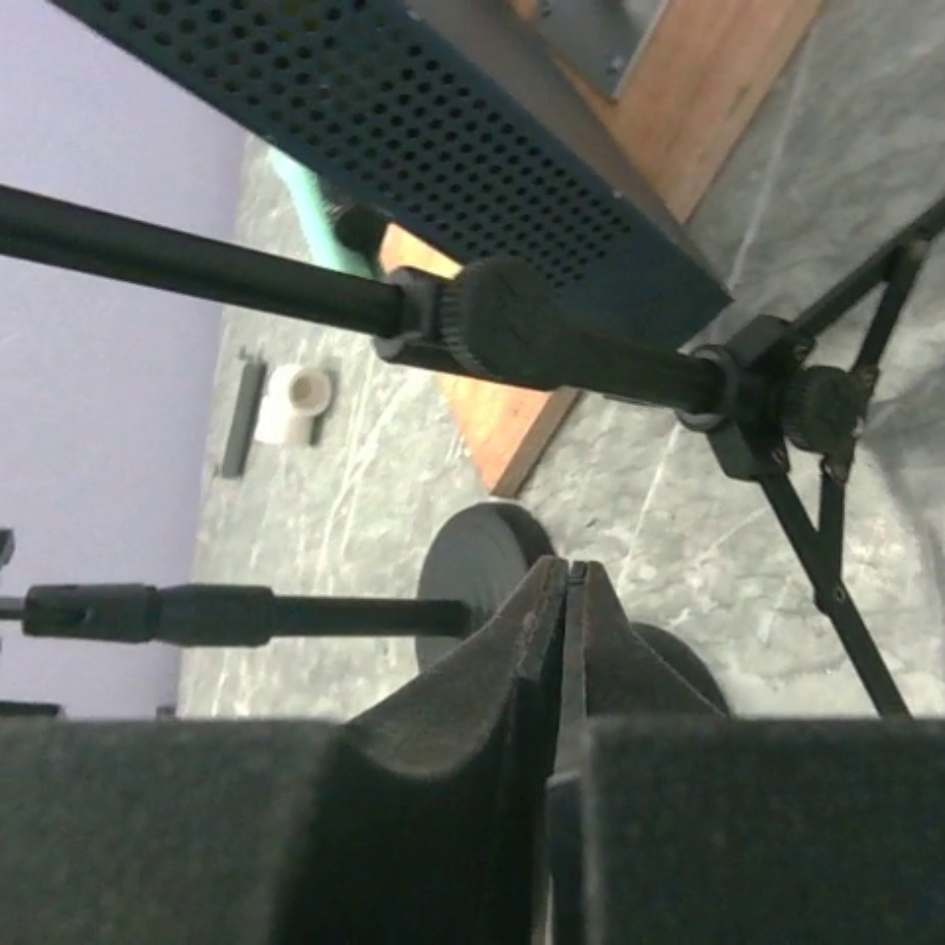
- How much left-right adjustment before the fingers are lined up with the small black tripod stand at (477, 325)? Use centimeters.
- 1.6cm to the left.
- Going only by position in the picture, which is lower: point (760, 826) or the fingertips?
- Point (760, 826).
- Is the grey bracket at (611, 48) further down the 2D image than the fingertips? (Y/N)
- N.
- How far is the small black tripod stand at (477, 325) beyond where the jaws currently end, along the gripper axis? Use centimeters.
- 3.3cm.
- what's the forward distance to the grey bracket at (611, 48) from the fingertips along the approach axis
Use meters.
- 0.286m.
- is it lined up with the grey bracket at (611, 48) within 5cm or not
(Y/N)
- Y.
